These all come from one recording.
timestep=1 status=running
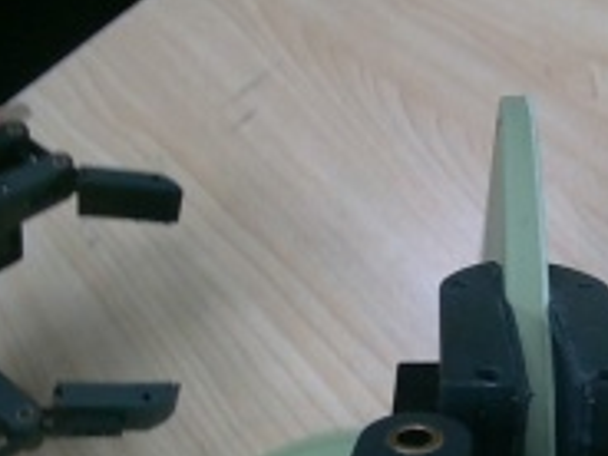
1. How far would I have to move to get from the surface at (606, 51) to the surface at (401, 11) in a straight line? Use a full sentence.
Taking depth into account, the surface at (606, 51) and the surface at (401, 11) are 12.3cm apart.
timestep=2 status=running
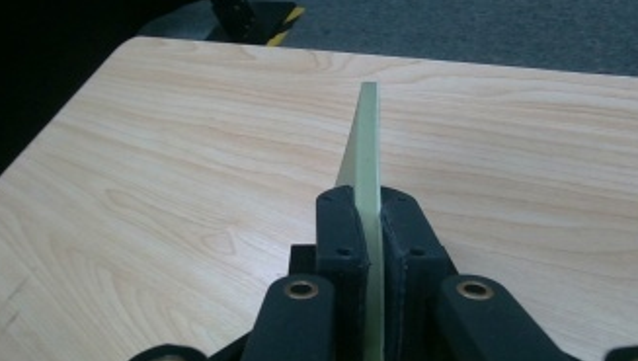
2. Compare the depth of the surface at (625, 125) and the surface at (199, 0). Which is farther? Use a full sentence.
Between the surface at (625, 125) and the surface at (199, 0), the greater distance from the camera belongs to the surface at (199, 0).
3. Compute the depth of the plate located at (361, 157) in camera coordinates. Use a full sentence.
The z-distance from the camera to the plate located at (361, 157) is 11.3cm.
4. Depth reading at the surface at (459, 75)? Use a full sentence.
In this image, the depth of the surface at (459, 75) is roughly 29.6cm.
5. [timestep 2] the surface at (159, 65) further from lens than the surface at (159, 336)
Yes
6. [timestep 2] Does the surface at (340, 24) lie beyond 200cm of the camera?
No
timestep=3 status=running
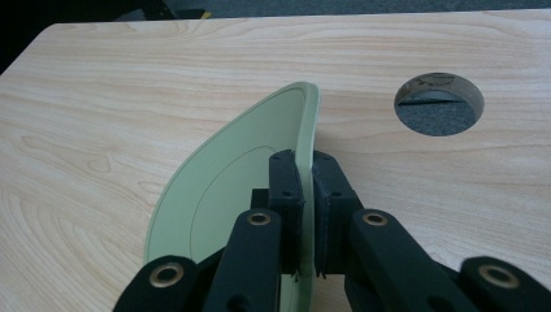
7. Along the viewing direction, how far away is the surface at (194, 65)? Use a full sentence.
Measured from the camera, the surface at (194, 65) is 27.3cm away.
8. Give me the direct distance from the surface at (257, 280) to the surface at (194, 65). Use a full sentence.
The straight-line distance between the surface at (257, 280) and the surface at (194, 65) is 25.8cm.
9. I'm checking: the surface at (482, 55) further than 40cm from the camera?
No
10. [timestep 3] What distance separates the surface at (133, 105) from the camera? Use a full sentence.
The range from the camera to the surface at (133, 105) is 27.3cm.
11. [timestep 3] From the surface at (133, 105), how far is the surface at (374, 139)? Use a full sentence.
As the crow flies, the surface at (133, 105) to the surface at (374, 139) is 22.5cm.
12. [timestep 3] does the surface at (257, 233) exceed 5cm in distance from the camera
Yes
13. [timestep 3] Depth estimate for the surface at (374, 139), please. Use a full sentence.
Along the camera's viewing axis, the surface at (374, 139) is 17.9cm out.
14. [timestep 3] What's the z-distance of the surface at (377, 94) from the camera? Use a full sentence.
The range from the camera to the surface at (377, 94) is 19.4cm.
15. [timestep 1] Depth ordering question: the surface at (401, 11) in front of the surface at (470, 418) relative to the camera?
No
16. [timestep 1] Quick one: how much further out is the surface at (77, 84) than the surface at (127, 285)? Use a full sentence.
Taking the surface at (127, 285) as the reference, the surface at (77, 84) is farther away by 12.6cm.
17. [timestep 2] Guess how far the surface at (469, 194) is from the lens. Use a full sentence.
From the look of it, the surface at (469, 194) is 24.2cm from the camera.
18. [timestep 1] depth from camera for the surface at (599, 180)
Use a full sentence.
The depth of the surface at (599, 180) is 28.4cm.
